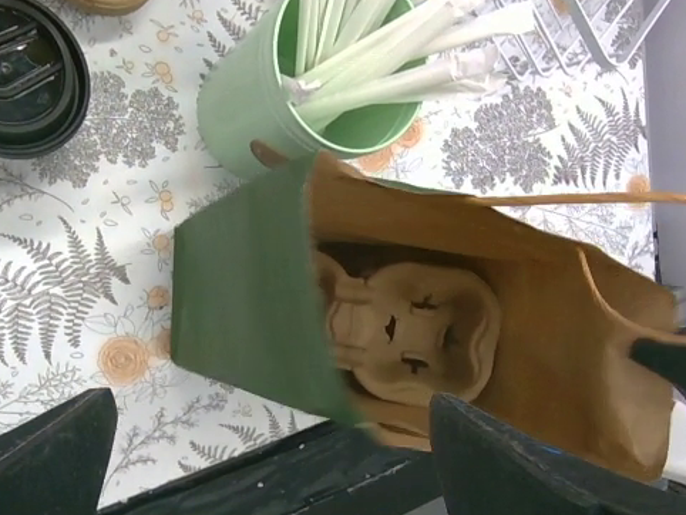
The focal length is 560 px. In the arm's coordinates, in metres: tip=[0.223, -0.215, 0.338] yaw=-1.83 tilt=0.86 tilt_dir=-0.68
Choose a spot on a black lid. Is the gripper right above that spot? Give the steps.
Black lid: pixel (3, 74)
Spot straight below the gripper: (102, 318)
Error right in the image ~ -0.062 m
Error up in the image ~ 0.142 m
Image right, in the arm's axes = (cos(yaw), sin(yaw)) = (cos(-1.83), sin(-1.83)) = (-0.256, -0.967)
Image up, in the arm's axes = (-sin(yaw), cos(yaw)) = (0.967, -0.256)
Move = error right * image right + error up * image up = -0.062 * (-0.256, -0.967) + 0.142 * (0.967, -0.256) = (0.153, 0.024) m
New position = tip + move = (0.223, -0.215) + (0.153, 0.024) = (0.376, -0.191) m
Distance to move = sqrt(0.153**2 + 0.024**2) = 0.155 m
Lined up (within 0.02 m)? 0.155 >= 0.02, so no
